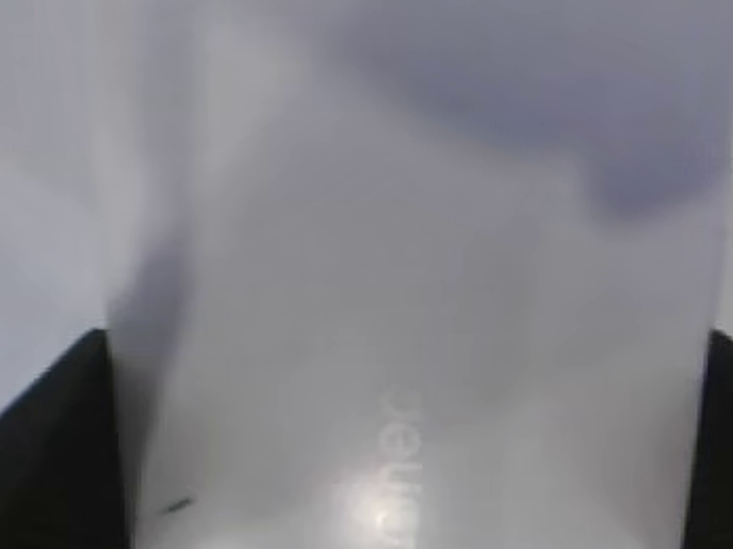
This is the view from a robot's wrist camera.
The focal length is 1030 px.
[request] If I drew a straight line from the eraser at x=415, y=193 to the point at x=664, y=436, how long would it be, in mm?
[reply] I'd say 38 millimeters.
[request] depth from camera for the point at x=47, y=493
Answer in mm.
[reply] That's 91 millimeters.
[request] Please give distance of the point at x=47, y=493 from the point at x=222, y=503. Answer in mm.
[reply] I'd say 26 millimeters.
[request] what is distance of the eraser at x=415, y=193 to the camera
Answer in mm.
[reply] Approximately 98 millimeters.
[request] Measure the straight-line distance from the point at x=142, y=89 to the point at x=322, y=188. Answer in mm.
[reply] 19 millimeters or so.
